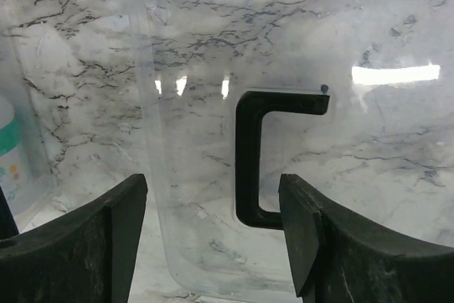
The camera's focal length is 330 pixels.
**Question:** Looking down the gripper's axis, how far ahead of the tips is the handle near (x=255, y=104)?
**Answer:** Around 2.6 cm

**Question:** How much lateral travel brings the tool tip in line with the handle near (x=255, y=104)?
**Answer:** Right 2.0 cm

